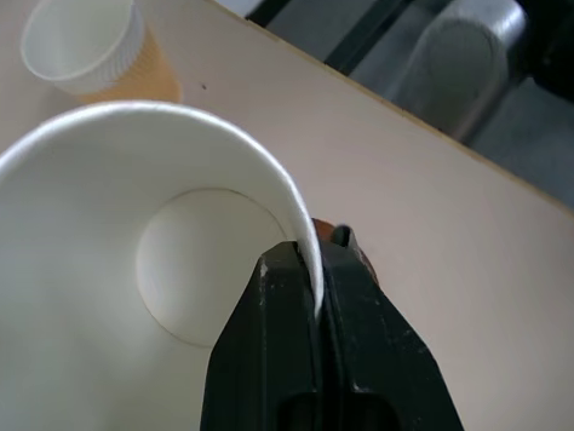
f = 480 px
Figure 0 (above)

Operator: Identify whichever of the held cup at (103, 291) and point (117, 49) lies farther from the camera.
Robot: It would be point (117, 49).
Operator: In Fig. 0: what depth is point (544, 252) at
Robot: Estimated at 25.4cm.
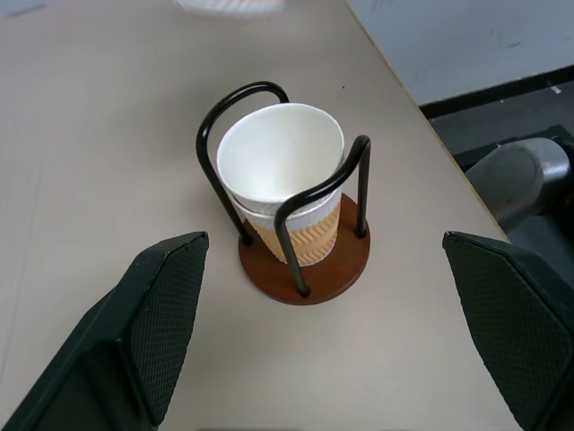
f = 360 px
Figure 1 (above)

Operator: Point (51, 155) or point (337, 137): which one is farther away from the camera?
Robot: Probably point (51, 155).
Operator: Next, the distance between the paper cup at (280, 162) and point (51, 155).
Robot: Roughly 31.2cm.
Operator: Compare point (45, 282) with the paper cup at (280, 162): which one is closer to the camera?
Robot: It's the paper cup at (280, 162).
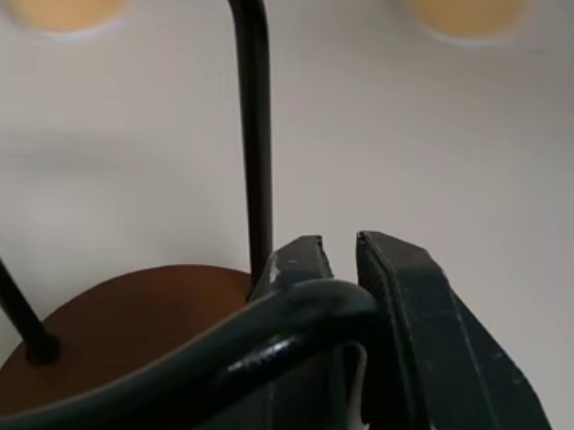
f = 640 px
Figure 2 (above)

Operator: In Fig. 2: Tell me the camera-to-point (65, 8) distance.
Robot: That's 27.9cm.
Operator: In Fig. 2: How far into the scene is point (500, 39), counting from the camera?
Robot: I'd say 29.8cm.
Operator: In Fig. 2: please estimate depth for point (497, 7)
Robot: The camera is 28.1cm from point (497, 7).
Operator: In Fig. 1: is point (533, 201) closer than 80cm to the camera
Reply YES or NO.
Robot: YES.
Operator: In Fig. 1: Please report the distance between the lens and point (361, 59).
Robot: Somewhere near 39.6cm.
